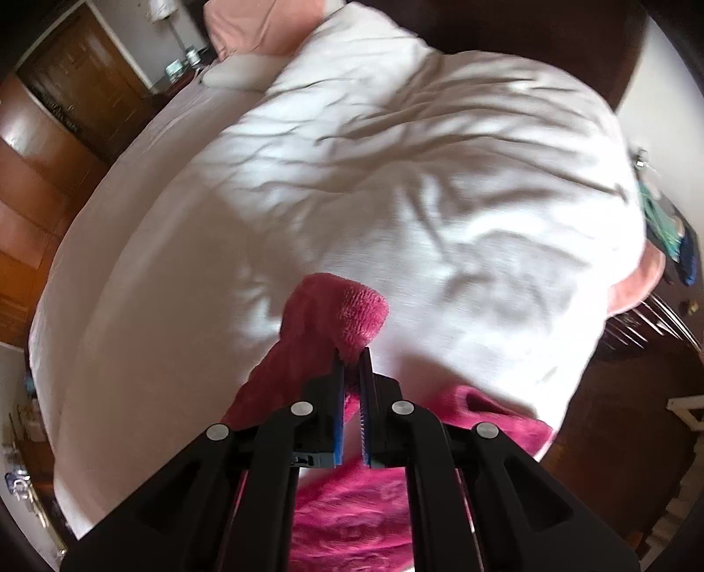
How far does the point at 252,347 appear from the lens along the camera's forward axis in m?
0.322

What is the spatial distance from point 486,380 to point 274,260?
289 millimetres

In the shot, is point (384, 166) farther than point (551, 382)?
Yes

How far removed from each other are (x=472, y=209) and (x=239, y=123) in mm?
447

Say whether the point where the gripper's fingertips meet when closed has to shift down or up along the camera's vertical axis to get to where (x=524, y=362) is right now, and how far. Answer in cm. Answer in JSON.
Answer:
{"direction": "down", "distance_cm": 4.5}

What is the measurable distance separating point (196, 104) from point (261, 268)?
1.094 meters

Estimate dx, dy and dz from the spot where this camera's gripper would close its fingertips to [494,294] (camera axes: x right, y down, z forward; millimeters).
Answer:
(146, -27, 117)

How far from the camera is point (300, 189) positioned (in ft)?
1.231

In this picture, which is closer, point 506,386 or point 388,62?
point 506,386

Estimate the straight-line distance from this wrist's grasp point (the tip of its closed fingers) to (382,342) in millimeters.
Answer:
142

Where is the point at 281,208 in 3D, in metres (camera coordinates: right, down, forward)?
(-0.098, -0.110, 0.368)

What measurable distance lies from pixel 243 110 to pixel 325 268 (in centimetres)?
78.3

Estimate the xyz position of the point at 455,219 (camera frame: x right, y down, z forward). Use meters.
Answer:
(0.113, -0.070, 0.269)

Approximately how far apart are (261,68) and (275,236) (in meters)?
0.836

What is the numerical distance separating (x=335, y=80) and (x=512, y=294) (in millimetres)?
478

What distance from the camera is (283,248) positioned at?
34.2 centimetres

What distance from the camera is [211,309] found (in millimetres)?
343

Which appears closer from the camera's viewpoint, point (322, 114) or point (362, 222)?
point (362, 222)

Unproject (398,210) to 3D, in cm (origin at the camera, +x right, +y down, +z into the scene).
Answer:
(5.4, -8.3, 29.1)

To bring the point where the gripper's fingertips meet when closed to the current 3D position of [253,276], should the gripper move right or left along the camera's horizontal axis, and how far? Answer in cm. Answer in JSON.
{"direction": "left", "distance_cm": 13.0}

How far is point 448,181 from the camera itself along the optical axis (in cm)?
28.4

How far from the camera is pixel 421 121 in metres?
0.343

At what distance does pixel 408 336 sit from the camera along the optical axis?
25.8cm

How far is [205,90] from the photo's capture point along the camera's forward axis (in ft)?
2.894

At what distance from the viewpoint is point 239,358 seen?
0.321 metres
